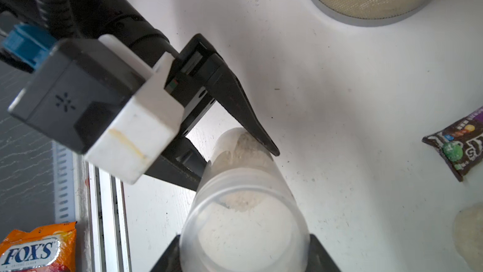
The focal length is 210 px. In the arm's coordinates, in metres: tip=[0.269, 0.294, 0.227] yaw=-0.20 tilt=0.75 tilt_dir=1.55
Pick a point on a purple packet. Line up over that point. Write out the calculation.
Purple packet: pixel (480, 132)
Going straight down, the gripper lands at: (270, 206)
Error right in the image ~ 0.254 m
Error up in the image ~ 0.083 m
Image right, in the arm's axes = (cos(yaw), sin(yaw)) = (cos(-0.20), sin(-0.20)) = (0.980, -0.199)
Image up, in the arm's axes = (-sin(yaw), cos(yaw)) = (0.199, 0.980)
Move = error right * image right + error up * image up = 0.254 * (0.980, -0.199) + 0.083 * (0.199, 0.980) = (0.265, 0.031) m
Goal = tip + move = (0.269, 0.294) + (0.265, 0.031) = (0.534, 0.325) m
Length of the move = sqrt(0.265**2 + 0.031**2) = 0.267 m
Lined up to begin with (within 0.02 m)? 0.267 >= 0.02, so no
